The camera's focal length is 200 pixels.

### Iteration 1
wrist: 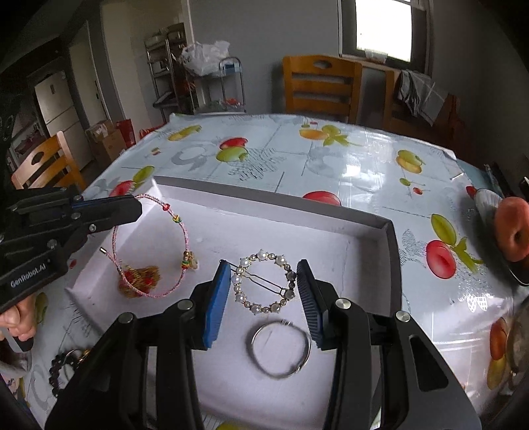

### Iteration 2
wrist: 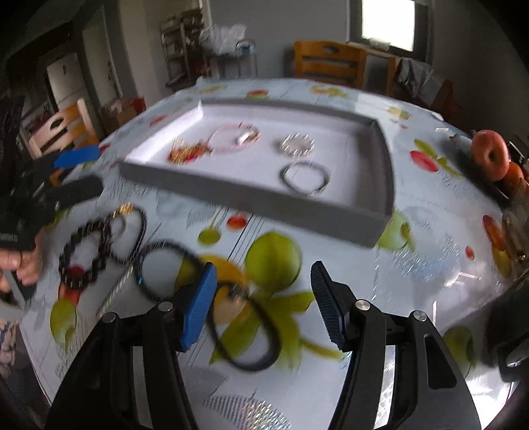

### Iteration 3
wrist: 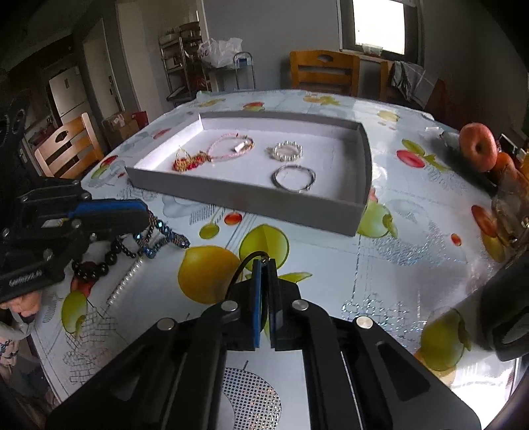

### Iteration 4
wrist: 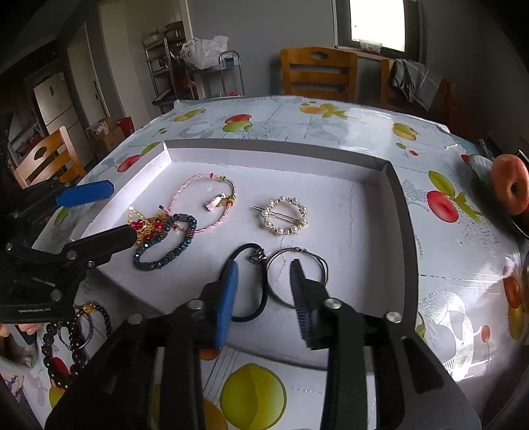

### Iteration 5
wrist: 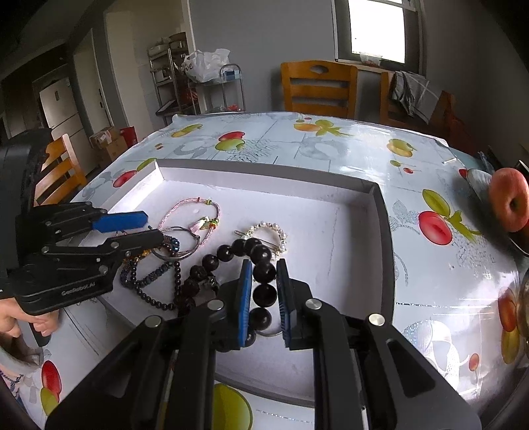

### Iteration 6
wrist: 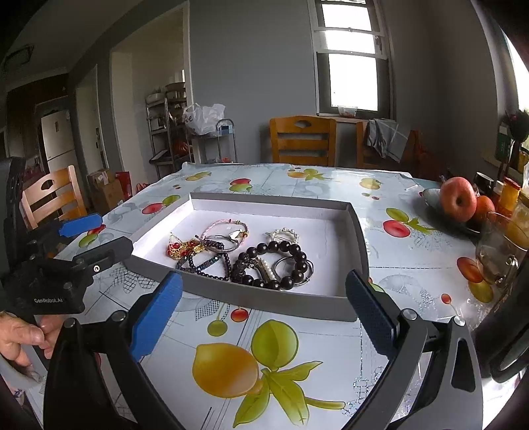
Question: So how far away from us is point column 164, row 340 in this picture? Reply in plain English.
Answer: Close to 15.1 cm.

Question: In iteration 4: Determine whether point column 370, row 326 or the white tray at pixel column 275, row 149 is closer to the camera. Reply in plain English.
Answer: Point column 370, row 326, it seems.

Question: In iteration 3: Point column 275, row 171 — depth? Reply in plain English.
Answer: About 22.8 cm.

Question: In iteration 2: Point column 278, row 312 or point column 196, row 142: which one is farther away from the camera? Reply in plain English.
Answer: Point column 196, row 142 is further away.

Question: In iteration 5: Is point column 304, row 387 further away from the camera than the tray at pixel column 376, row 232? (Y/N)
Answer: N

